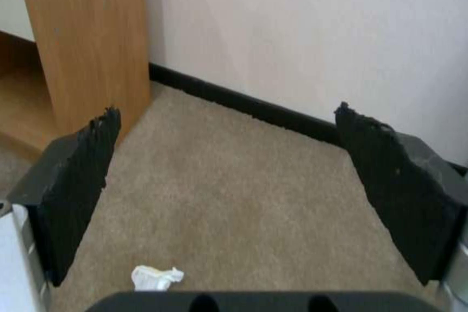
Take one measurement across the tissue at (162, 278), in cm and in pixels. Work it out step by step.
Physical size ≈ 9.2 cm
Opposite edges: (131, 278), (182, 278)
Size in the image = 182 - 131 = 51 px
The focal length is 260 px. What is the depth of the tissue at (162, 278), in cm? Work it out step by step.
Distance from the camera = focal length × physical size / size in the image = 260 × 9.2 / 51 = 46.9 cm
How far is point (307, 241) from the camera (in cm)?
54.0
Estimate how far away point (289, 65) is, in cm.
68.9
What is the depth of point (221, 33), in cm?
73.3
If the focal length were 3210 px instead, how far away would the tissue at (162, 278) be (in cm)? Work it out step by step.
Distance from the camera = focal length × physical size / size in the image = 3210 × 9.2 / 51 = 579.1 cm
